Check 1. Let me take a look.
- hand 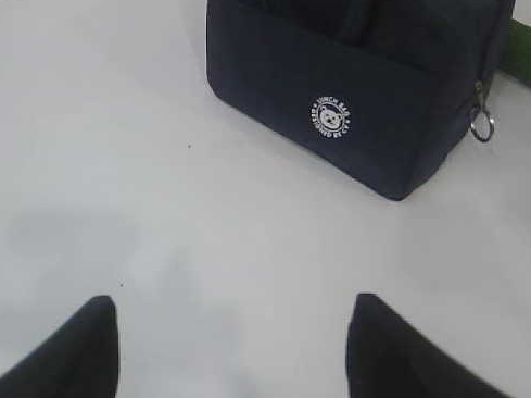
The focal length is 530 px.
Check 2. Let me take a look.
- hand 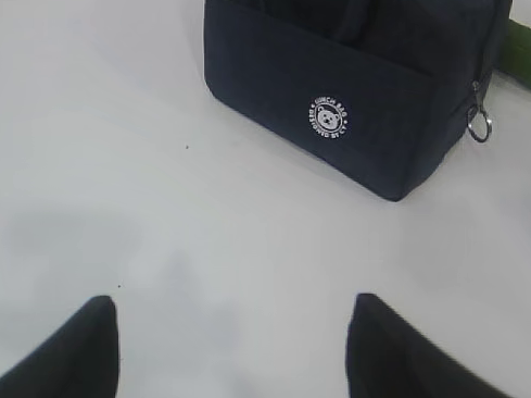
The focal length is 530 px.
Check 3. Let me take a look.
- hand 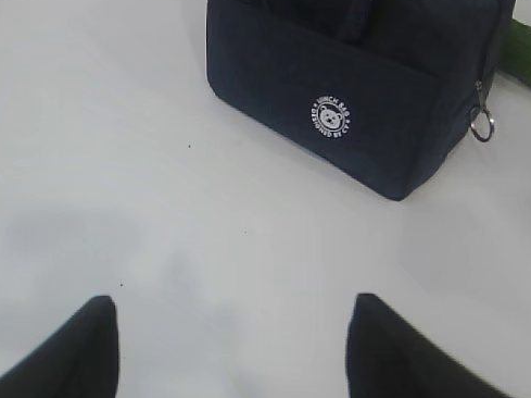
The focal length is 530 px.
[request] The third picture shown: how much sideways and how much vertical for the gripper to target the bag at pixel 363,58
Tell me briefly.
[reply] Roughly 9 centimetres right and 3 centimetres up.
